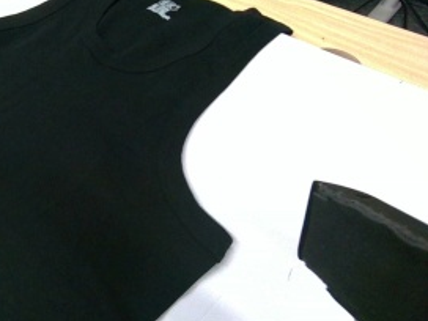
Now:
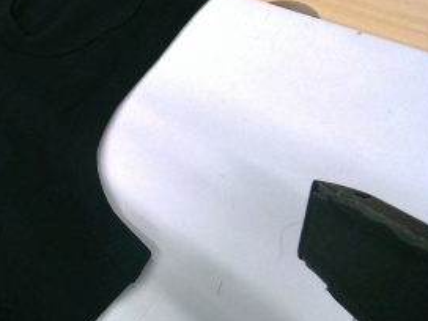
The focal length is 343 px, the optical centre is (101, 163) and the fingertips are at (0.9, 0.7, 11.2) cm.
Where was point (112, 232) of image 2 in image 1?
[198, 221]
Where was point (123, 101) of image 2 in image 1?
[201, 116]
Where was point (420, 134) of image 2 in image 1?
out of view
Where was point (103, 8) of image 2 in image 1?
[179, 37]
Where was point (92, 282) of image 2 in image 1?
[183, 259]
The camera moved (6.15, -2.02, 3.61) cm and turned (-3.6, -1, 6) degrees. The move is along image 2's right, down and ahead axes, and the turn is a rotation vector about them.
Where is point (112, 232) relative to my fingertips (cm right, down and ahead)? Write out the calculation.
Same point in image 1: (198, 221)
Lens distortion: small
Corrected for the turn = (198, 221) rotated by (3.6, 1, -6) degrees = (208, 189)
Shift in x = 208 - 112 = 96 px
Pixels from centre = 208 - 101 = 107 px
Depth = (focal length * move right - pixels from centre * move ahead) / shift = (343 * 6.15 - 107 * 3.61) / 96 = (2109.45 - 386.27) / 96 = 1723.18 / 96 = 17.9 cm
Right of the camera = (x - centre x) * depth / focal length = (112 - 101) * 17.9 / 343 = 0.6 cm
Down from the camera = (y - centre y) * depth / focal length = (232 - 163) * 17.9 / 343 = 3.6 cm
Offset = (right, down, depth) - fingertips = (0.6, 3.6, 17.9) - (0.9, 0.7, 11.2) = (-0.3, 2.9, 6.7) cm
Would the fingertips close on that exact spot? no
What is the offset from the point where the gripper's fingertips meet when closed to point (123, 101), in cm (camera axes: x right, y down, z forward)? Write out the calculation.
Same point in image 1: (201, 116)
Lens distortion: small
Corrected for the turn = (201, 116) rotated by (3.6, 1, -6) degrees = (202, 83)
Shift in x = 202 - 123 = 79 px
Pixels from centre = 202 - 101 = 101 px
Depth = (focal length * move right - pixels from centre * move ahead) / shift = (343 * 6.15 - 101 * 3.61) / 79 = (2109.45 - 364.61) / 79 = 1744.84 / 79 = 22.1 cm
Right of the camera = (x - centre x) * depth / focal length = (123 - 101) * 22.1 / 343 = 1.4 cm
Down from the camera = (y - centre y) * depth / focal length = (101 - 163) * 22.1 / 343 = -4.0 cm
Offset = (right, down, depth) - fingertips = (1.4, -4.0, 22.1) - (0.9, 0.7, 11.2) = (0.5, -4.7, 10.9) cm
Would the fingertips close on that exact spot? no
